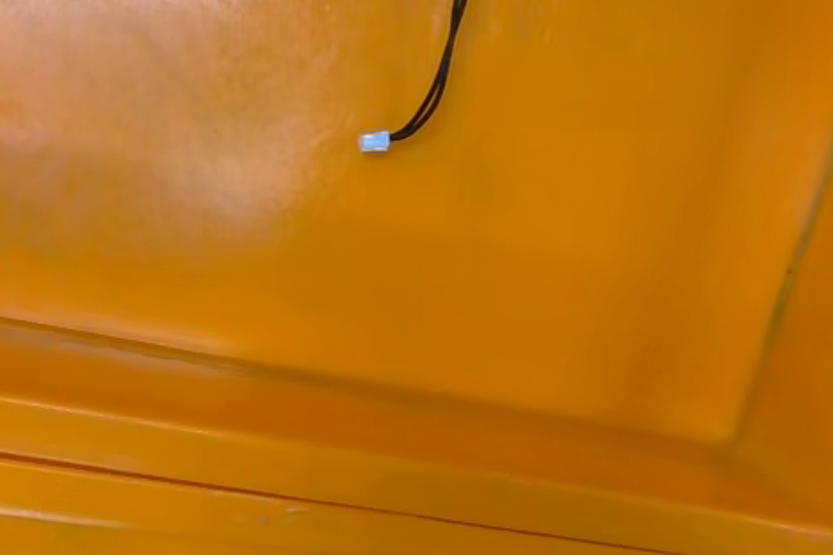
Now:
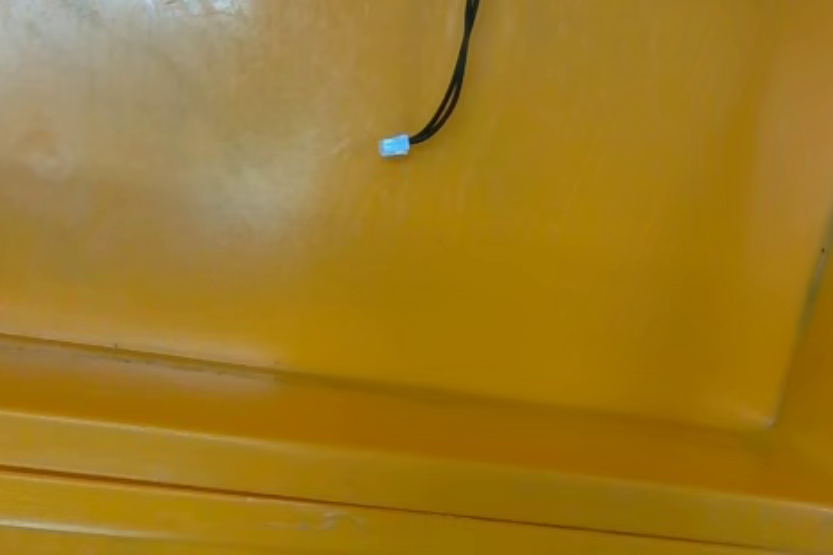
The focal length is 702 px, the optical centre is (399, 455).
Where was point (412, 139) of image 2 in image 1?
[392, 136]
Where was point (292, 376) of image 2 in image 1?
[261, 368]
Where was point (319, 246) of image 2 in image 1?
[294, 238]
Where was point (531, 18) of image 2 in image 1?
[517, 22]
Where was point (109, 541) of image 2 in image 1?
[65, 527]
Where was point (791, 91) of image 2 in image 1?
[767, 112]
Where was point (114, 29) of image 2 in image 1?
[93, 3]
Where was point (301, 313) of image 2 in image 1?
[273, 305]
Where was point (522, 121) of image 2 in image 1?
[503, 125]
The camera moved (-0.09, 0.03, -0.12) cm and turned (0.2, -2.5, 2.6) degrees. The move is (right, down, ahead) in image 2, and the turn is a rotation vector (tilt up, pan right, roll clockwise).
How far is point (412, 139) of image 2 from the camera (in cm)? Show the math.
Match in image 1: (392, 136)
Lens distortion: small
Corrected for the turn = (392, 136) rotated by (-0.2, 2.5, -2.6) degrees = (408, 139)
Disparity in x = 408 - 412 = -4 px, too small to triangulate
Depth ≈ 21.4 cm
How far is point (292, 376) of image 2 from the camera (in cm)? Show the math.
Match in image 1: (261, 368)
Lens distortion: small
Corrected for the turn = (261, 368) rotated by (-0.2, 2.5, -2.6) degrees = (289, 377)
Disparity in x = 289 - 292 = -3 px, too small to triangulate
Depth ≈ 23.5 cm
